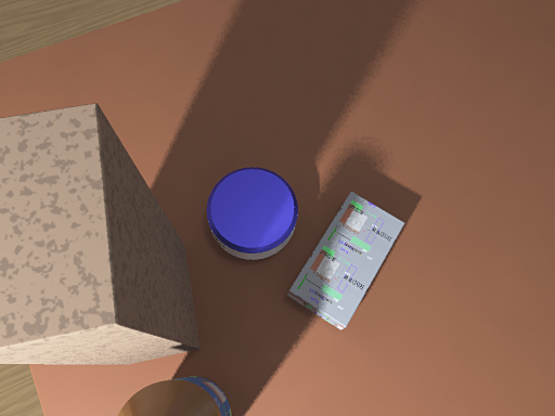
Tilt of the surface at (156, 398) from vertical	31°
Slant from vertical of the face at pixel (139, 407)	31°
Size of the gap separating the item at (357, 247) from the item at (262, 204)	1.0 inches
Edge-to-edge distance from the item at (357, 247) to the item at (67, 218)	3.4 inches
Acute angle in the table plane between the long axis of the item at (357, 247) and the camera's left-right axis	58°
